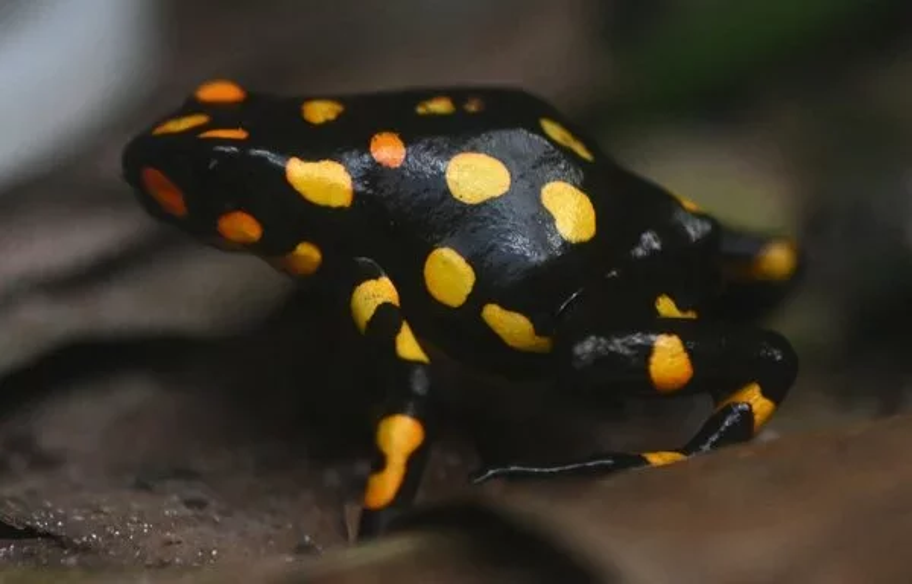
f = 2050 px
> Measure the poison dart frog located at (479, 254) for me, longest side. In cm, please.
3.2
